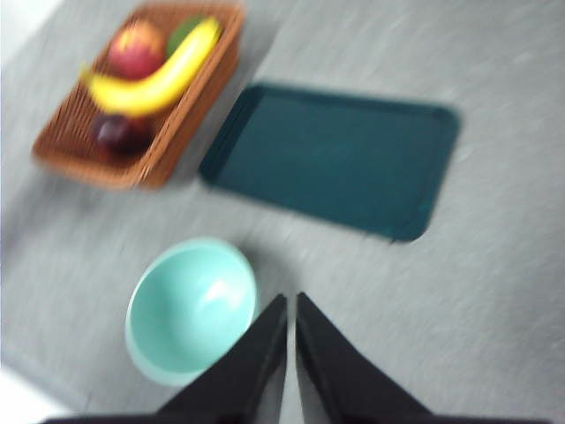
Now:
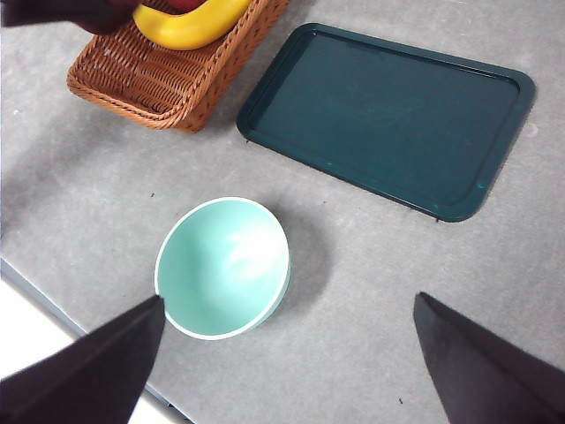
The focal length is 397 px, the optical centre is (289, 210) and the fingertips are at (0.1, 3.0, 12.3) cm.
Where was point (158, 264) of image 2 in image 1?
[129, 315]
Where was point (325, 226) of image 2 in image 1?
[290, 260]
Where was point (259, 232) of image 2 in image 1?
[226, 274]
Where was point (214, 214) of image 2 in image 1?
[182, 262]
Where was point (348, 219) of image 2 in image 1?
[311, 251]
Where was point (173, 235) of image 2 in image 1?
[142, 286]
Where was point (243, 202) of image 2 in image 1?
[208, 248]
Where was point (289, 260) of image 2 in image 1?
[257, 297]
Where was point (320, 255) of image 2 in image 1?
[288, 288]
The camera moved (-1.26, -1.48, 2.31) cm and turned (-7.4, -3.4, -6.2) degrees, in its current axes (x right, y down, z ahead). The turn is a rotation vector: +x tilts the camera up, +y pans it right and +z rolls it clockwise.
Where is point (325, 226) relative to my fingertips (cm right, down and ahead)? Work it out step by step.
Match in image 1: (290, 260)
Lens distortion: small
Without the rotation = (290, 260) rotated by (7.4, 3.4, 6.2) degrees = (311, 210)
Parallax in y = 210 - 226 = -16 px
Pixels from centre = 210 - 210 = 0 px
Depth = (focal length · move down - pixels from centre · move ahead) / parallax = (397 · (-1.48) - 0 · 2.31) / (-16) = (-587.56 - 0) / (-16) = -587.56 / (-16) = 36.7 cm
Right of the camera = (x - centre x) · depth / focal length = (325 - 289) · 36.7 / 397 = 3.3 cm
Down from the camera = (y - centre y) · depth / focal length = (226 - 210) · 36.7 / 397 = 1.5 cm
Offset = (right, down, depth) - fingertips = (3.3, 1.5, 36.7) - (0.1, 3.0, 12.3) = (3.2, -1.5, 24.4) cm
Would closing now pinch that exact spot? no
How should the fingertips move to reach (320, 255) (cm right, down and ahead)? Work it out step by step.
Match in image 1: (288, 288)
Lens distortion: small
Without the rotation = (288, 288) rotated by (7.4, 3.4, 6.2) degrees = (306, 237)
Parallax in y = 237 - 255 = -18 px
Pixels from centre = 237 - 210 = 27 px
Depth = (focal length · move down - pixels from centre · move ahead) / parallax = (397 · (-1.48) - 27 · 2.31) / (-18) = (-587.56 - 62.37) / (-18) = -649.93 / (-18) = 36.1 cm
Right of the camera = (x - centre x) · depth / focal length = (320 - 289) · 36.1 / 397 = 2.8 cm
Down from the camera = (y - centre y) · depth / focal length = (255 - 210) · 36.1 / 397 = 4.1 cm
Offset = (right, down, depth) - fingertips = (2.8, 4.1, 36.1) - (0.1, 3.0, 12.3) = (2.7, 1.1, 23.8) cm
Would closing now pinch that exact spot? no
